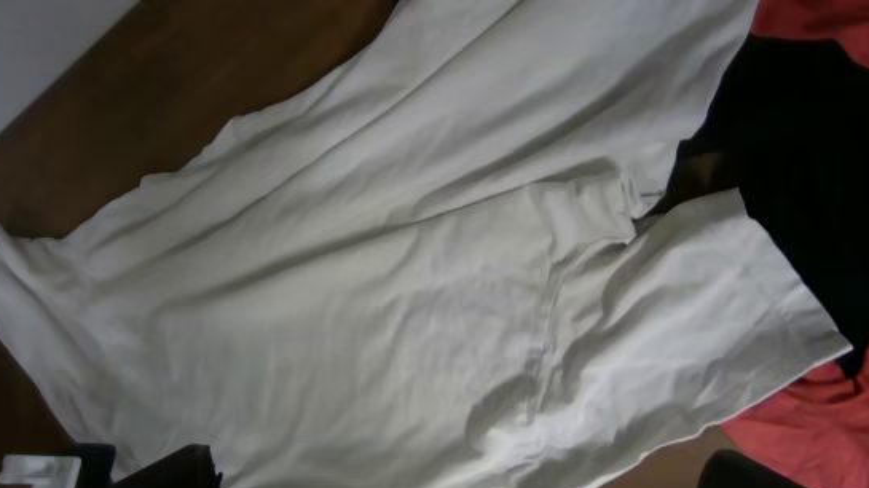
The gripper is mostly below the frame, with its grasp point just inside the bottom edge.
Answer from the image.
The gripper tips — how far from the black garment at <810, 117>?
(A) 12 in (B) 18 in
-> (A)
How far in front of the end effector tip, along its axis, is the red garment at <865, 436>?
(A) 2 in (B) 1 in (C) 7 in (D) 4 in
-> (C)
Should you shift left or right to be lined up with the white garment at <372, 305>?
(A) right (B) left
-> (B)
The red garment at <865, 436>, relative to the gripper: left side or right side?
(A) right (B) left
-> (A)
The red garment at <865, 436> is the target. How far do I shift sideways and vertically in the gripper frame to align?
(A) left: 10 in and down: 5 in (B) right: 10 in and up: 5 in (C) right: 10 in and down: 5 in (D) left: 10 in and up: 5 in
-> (C)
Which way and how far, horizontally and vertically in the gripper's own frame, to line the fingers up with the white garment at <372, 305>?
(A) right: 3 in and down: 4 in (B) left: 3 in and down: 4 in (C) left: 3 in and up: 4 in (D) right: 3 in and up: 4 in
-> (B)
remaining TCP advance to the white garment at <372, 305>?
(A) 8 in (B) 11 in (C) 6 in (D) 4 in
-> (B)
